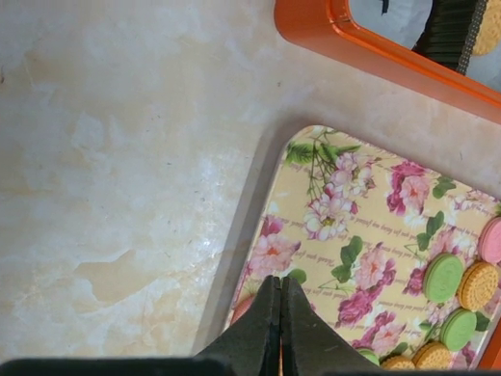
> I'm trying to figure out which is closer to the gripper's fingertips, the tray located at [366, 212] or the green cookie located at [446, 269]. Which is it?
The tray
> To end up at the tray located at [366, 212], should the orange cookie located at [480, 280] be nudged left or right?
Left
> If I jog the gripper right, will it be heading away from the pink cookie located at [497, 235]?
Nope
